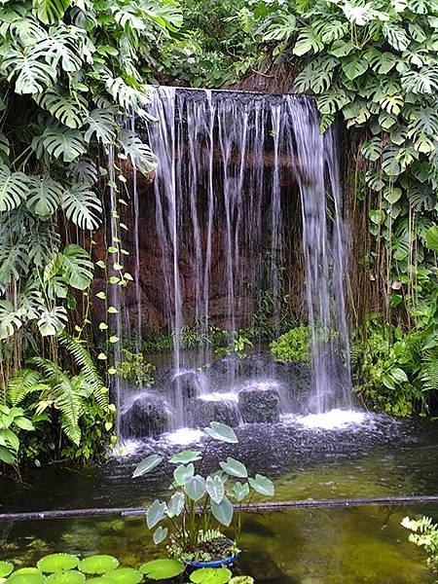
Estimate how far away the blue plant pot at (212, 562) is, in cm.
270.3
